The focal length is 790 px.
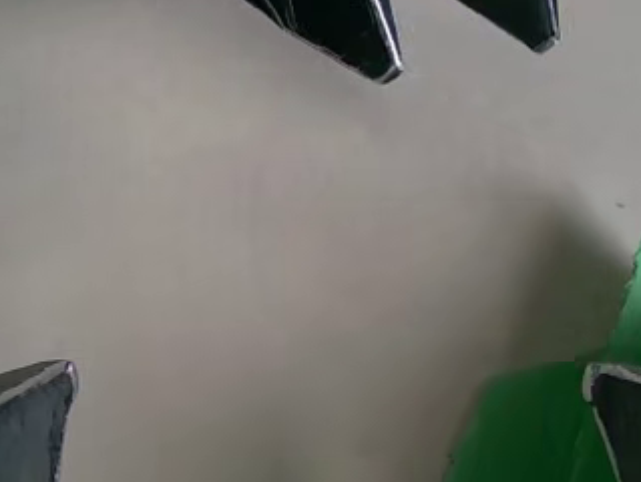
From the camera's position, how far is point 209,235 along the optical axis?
195mm

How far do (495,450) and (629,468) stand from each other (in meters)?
0.076

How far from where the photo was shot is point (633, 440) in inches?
3.71

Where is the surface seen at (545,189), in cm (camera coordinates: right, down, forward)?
(6.6, -1.5, 23.6)

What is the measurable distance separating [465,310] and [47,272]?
0.102 meters

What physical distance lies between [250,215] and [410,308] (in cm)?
4.7

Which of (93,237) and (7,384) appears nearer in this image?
(7,384)

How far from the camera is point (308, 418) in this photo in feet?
0.542

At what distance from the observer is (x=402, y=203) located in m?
0.221

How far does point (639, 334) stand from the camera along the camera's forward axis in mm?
183

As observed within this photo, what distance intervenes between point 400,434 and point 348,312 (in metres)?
0.034

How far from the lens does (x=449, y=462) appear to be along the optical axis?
16.6cm

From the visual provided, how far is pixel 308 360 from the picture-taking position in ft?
0.578

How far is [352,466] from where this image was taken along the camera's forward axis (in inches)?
6.29

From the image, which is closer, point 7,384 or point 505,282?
point 7,384

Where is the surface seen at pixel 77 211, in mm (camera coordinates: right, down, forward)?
(-59, -7, 190)

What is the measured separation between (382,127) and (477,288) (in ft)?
0.204

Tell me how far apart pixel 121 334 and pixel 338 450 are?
53 millimetres

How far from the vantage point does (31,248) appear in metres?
0.178

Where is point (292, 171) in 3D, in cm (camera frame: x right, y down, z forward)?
(-0.8, -1.9, 22.0)
